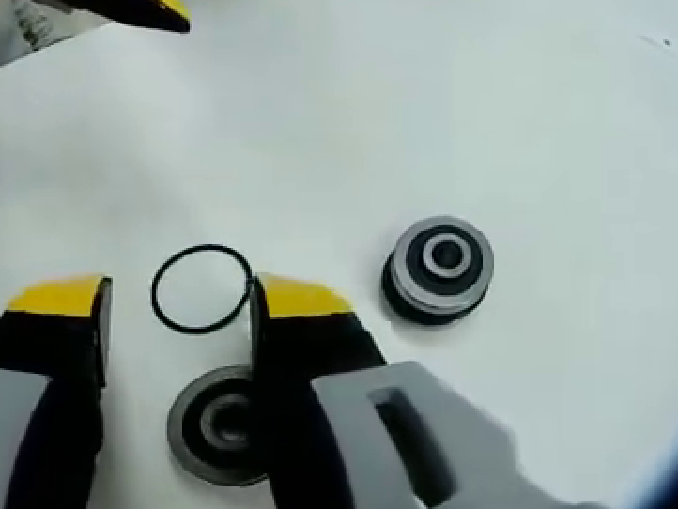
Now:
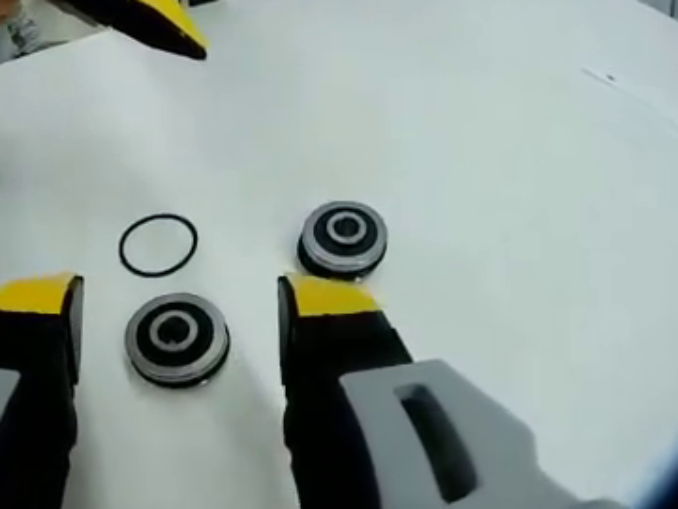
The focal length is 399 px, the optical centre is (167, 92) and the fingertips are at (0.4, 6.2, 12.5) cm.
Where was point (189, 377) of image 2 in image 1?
[244, 482]
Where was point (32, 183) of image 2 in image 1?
[39, 188]
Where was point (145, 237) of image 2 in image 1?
[183, 274]
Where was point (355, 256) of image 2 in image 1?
[456, 295]
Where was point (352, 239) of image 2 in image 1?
[454, 271]
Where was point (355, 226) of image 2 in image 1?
[457, 252]
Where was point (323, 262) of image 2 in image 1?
[413, 299]
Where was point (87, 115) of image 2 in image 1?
[99, 113]
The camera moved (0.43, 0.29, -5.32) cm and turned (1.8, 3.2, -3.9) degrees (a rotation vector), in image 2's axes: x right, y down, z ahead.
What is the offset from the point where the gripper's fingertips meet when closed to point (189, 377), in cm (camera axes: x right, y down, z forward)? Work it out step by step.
In image 1: (244, 482)
Lens distortion: too large to triangulate
Depth ≈ 12.1 cm
Right of the camera ≈ 0.8 cm
Down from the camera ≈ 10.6 cm
Offset = (right, down, depth) - fingertips = (0.8, 10.6, 12.1) - (0.4, 6.2, 12.5) = (0.4, 4.4, -0.4) cm
Between the fingers? no
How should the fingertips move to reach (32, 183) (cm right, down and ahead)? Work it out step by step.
In image 1: (39, 188)
Lens distortion: small
Without the rotation = (39, 188) rotated by (-1.8, -3.2, 3.9) degrees = (6, 193)
Shift in x = 6 - 32 = -26 px
Pixels from centre = 6 - 167 = -161 px
Depth = (focal length * move right - pixels from centre * move ahead) / shift = (399 * 0.43 - (-161) * (-5.32)) / (-26) = (171.57 - 856.52) / (-26) = -684.95 / (-26) = 26.3 cm
Right of the camera ≈ -9.4 cm
Down from the camera ≈ 6.3 cm
Offset = (right, down, depth) - fingertips = (-9.4, 6.3, 26.3) - (0.4, 6.2, 12.5) = (-9.8, 0.1, 13.8) cm
Between the fingers? no
